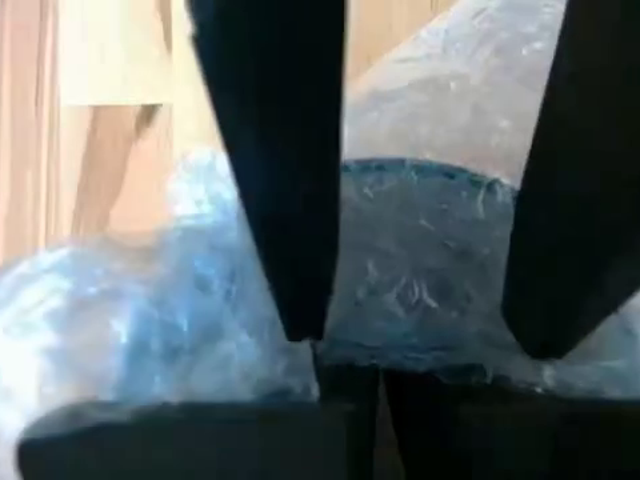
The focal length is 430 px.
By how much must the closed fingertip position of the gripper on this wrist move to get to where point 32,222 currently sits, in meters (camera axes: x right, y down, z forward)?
(-0.128, -0.026, 0.066)

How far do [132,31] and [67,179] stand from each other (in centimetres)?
6.5

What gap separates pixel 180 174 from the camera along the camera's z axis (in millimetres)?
174

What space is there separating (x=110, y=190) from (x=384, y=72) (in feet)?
0.389

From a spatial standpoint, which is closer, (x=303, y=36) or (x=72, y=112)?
(x=303, y=36)

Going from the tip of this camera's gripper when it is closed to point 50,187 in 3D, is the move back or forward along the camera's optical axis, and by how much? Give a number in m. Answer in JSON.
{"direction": "forward", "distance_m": 0.066}

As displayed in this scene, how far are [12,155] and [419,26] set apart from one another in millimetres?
171

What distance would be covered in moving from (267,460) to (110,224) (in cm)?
16.1

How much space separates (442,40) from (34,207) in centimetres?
17.6

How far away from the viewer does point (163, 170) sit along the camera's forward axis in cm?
17.4

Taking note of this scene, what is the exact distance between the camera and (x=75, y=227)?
17.4 cm

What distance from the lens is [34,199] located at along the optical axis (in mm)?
175

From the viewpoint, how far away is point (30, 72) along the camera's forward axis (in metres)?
0.177

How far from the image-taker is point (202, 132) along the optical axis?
0.574 feet

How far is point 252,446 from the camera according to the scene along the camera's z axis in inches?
1.37

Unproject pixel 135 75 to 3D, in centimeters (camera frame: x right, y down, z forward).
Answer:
(-7.4, -6.6, 17.6)

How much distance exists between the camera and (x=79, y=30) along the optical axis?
0.178 metres

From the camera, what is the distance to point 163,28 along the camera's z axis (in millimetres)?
177

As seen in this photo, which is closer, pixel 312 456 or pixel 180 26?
pixel 312 456

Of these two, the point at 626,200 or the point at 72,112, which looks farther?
the point at 72,112

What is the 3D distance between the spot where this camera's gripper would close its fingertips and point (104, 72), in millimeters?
150

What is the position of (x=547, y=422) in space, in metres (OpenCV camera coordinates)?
(0.020, 0.016, 0.037)

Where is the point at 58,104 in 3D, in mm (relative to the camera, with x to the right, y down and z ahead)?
(-104, -54, 176)

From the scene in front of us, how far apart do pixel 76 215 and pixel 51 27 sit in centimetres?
7.6
